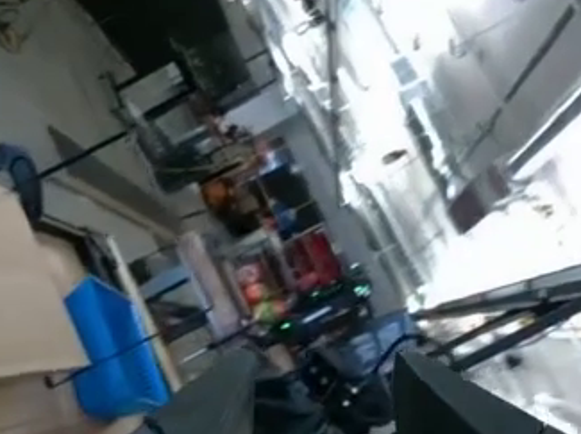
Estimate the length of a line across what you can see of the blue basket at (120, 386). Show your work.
Physical size ≈ 15.7 cm
Edge pixels: (84, 281), (128, 413)
Apparent size = √((128 − 84)² + (413 − 281)²) = 139 px
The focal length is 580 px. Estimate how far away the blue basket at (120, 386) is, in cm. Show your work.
Distance = focal length × physical size / apparent size = 580 × 15.7 / 139 = 65.5 cm
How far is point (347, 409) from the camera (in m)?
0.638
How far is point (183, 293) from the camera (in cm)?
207.3
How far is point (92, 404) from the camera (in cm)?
61.1
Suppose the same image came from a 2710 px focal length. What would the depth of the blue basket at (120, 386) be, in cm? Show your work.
Distance = focal length × physical size / apparent size = 2710 × 15.7 / 139 = 306.1 cm
